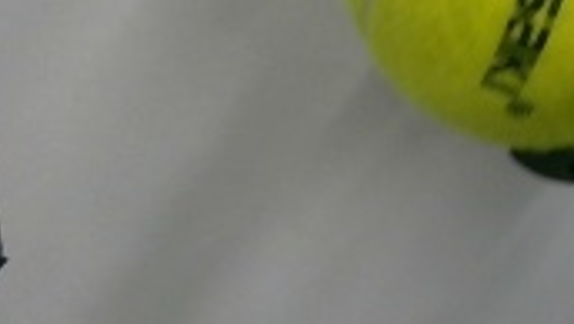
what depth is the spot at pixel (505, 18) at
I'd say 11.1cm.
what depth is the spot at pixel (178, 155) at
I'd say 19.8cm.
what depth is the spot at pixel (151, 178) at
I'd say 19.9cm.
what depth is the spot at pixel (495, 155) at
I'd say 20.4cm.
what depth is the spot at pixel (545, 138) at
I'd say 12.2cm.
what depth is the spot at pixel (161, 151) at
I'd say 19.8cm.
